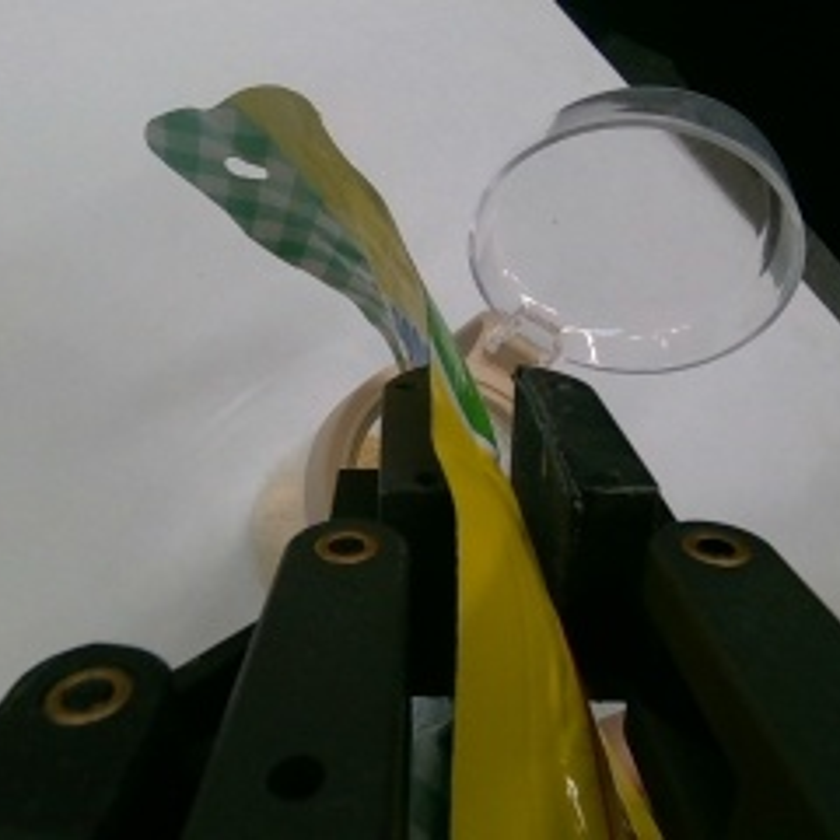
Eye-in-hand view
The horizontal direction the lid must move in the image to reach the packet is left.
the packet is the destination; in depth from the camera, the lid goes closer
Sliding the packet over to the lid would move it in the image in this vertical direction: up.
